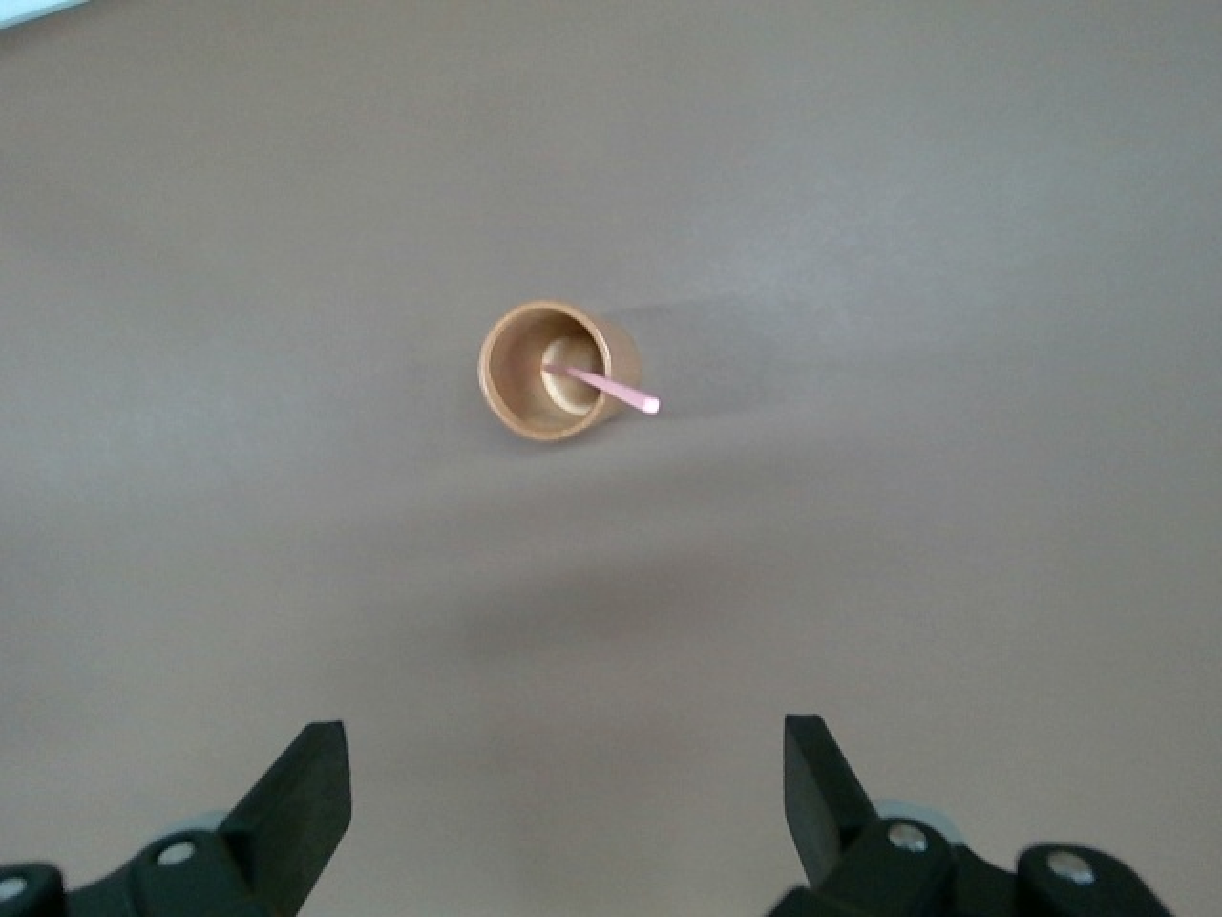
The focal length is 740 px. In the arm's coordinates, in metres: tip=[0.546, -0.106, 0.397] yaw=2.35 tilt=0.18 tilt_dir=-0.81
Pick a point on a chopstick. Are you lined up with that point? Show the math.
Chopstick: pixel (606, 386)
Where the gripper would land: (690, 480)
Error right in the image ≈ -0.039 m
Error up in the image ≈ 0.073 m
Image right, in the arm's axes = (cos(yaw), sin(yaw)) = (cos(2.35), sin(2.35)) = (-0.703, 0.711)
Image up, in the arm's axes = (-sin(yaw), cos(yaw)) = (-0.711, -0.703)
Move = error right × image right + error up × image up = -0.039 × (-0.703, 0.711) + 0.073 × (-0.711, -0.703) = (-0.024, -0.079) m
Target = tip + move = (0.546, -0.106) + (-0.024, -0.079) = (0.522, -0.185) m
Distance to move = √((-0.024)² + (-0.079)²) = 0.083 m
Lined up (within 0.02 m)? 0.083 ≥ 0.02, so no
